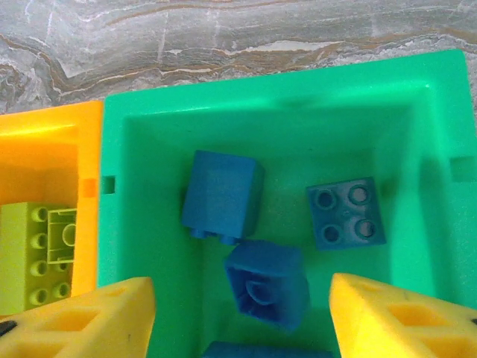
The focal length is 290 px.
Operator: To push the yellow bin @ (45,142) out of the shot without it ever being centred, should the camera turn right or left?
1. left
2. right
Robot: 2
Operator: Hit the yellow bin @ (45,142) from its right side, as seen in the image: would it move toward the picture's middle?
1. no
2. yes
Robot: 1
